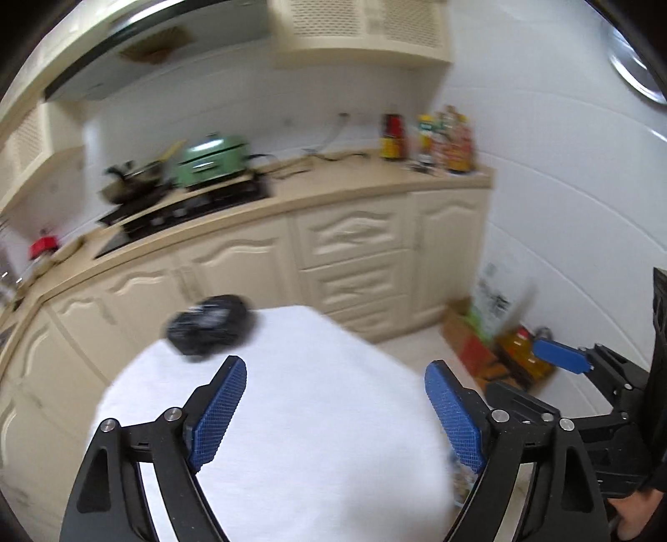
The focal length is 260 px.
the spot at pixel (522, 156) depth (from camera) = 0.686 m
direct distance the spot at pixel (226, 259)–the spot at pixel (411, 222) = 0.653 m
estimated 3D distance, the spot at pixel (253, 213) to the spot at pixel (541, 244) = 1.010 m
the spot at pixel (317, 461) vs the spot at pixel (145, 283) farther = the spot at pixel (145, 283)
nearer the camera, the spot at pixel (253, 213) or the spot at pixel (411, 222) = the spot at pixel (253, 213)
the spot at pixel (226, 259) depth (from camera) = 0.801 m
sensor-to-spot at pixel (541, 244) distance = 0.721 m
